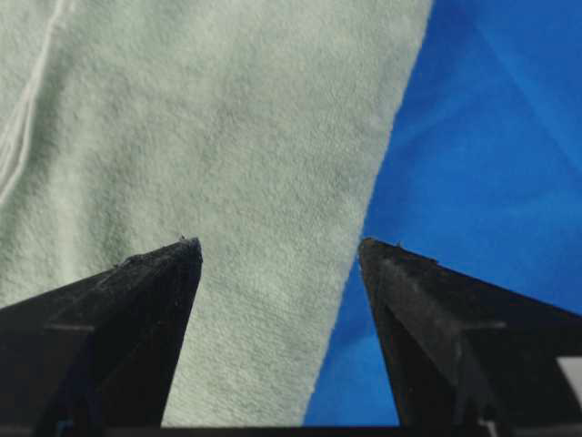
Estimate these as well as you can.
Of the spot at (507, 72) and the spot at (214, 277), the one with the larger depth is the spot at (507, 72).
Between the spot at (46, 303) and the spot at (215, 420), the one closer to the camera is the spot at (46, 303).
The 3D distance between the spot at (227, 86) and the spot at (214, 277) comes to 9 centimeters.
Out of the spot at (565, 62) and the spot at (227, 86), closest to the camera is the spot at (227, 86).
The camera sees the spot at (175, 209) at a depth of 27 centimeters.
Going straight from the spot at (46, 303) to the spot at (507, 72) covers 30 centimeters.
